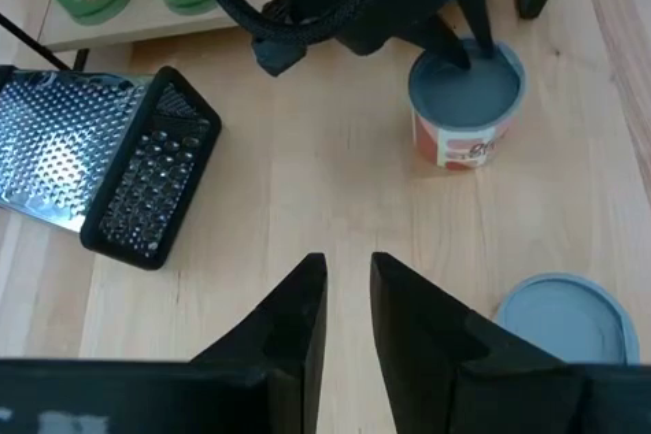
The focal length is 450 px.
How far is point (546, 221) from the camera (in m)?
0.270
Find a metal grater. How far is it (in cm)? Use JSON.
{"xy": [36, 159], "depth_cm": 30.3}
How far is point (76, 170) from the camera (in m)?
0.283
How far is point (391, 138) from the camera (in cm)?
31.5
